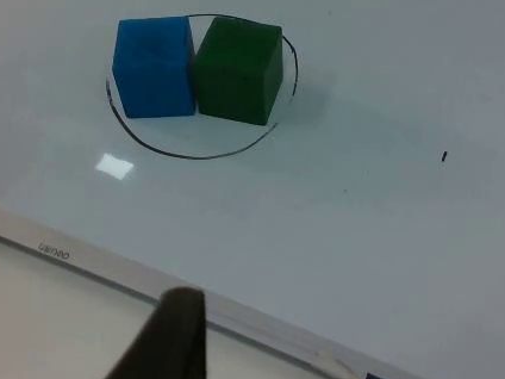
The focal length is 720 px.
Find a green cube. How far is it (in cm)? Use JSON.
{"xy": [238, 72], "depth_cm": 46.0}
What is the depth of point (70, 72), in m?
0.55
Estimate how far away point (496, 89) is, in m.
0.51
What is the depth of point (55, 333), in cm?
41.2
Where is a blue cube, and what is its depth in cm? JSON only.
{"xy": [154, 54], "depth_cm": 47.6}
